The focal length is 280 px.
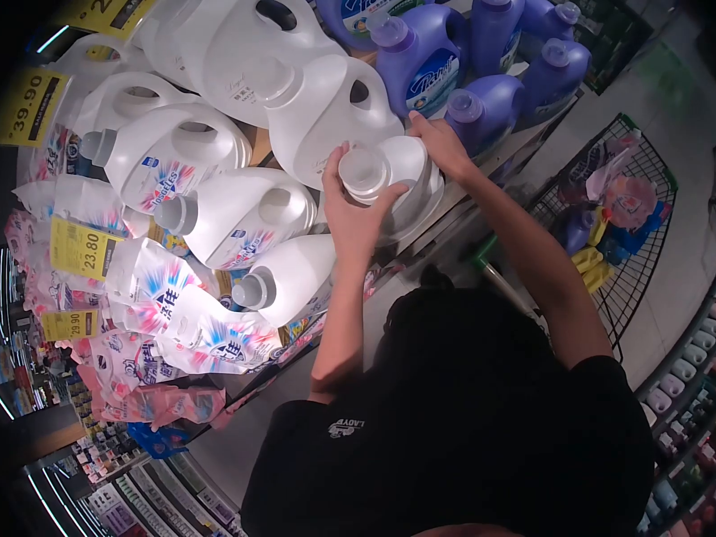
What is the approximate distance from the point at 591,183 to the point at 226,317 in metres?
0.97

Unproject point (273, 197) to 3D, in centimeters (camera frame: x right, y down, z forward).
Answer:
(-16.8, -14.1, 51.4)

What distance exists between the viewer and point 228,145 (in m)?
0.44

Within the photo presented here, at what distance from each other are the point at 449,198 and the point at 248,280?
0.48 meters

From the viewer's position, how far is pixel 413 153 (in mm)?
361

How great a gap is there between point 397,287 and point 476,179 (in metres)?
1.09

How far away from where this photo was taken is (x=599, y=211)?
25.02 inches

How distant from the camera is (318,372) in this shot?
413 mm

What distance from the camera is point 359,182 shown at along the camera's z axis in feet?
1.10

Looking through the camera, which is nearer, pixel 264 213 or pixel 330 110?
pixel 330 110

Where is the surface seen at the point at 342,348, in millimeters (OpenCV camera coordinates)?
(-24, 120, 406)

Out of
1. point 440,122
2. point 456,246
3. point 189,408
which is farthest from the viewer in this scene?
point 456,246

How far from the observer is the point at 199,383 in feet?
2.72

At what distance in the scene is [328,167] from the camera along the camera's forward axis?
354mm

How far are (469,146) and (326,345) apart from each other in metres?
0.42

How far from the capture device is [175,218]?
0.35 metres

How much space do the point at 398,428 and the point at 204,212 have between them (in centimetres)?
165.7

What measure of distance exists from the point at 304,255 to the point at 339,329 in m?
0.15

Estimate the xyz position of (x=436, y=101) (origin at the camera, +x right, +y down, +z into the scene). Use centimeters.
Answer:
(15.1, -34.0, 46.4)

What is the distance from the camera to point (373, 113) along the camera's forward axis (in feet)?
1.40

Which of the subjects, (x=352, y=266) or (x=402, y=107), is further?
(x=402, y=107)

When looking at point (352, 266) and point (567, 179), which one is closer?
point (352, 266)

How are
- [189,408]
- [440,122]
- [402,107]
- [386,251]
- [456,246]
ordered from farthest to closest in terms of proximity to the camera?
1. [456,246]
2. [189,408]
3. [386,251]
4. [402,107]
5. [440,122]
